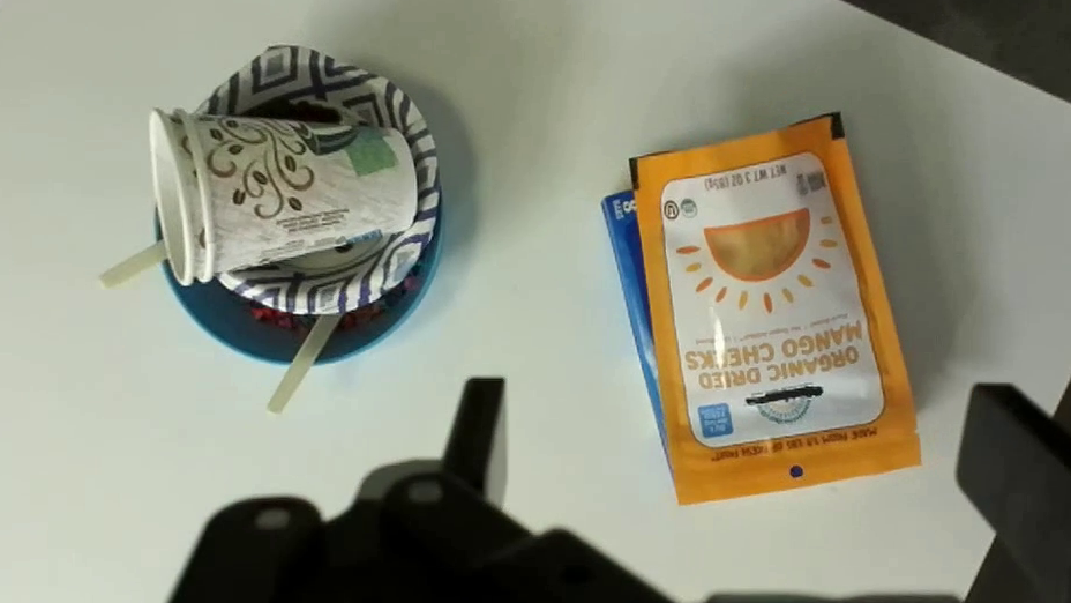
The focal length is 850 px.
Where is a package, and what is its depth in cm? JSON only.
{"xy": [773, 307], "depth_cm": 48.9}
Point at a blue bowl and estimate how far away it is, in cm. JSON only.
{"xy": [231, 322], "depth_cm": 50.4}
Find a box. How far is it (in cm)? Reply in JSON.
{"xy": [630, 266], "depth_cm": 52.4}
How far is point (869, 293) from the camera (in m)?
0.487
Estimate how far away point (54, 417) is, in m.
0.579
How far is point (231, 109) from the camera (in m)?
0.485
